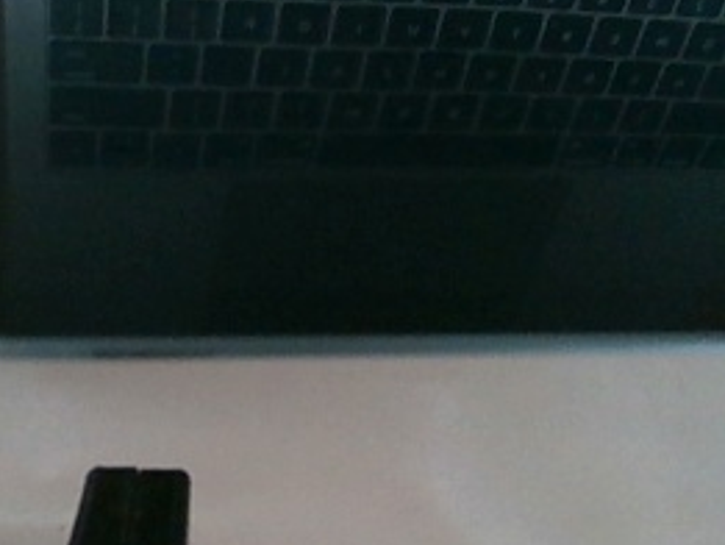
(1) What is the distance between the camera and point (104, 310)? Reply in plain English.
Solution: Along the camera's viewing axis, point (104, 310) is 15.4 cm out.
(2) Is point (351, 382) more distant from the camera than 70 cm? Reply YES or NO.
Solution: NO
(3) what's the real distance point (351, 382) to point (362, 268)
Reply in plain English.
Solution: A string stretched from point (351, 382) to point (362, 268) would measure 28.6 cm.
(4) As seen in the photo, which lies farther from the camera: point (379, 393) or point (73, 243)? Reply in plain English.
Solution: Given point (379, 393) and point (73, 243), the farther one from the lens is point (379, 393).
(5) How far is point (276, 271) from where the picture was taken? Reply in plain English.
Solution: Along the camera's viewing axis, point (276, 271) is 16.9 cm out.
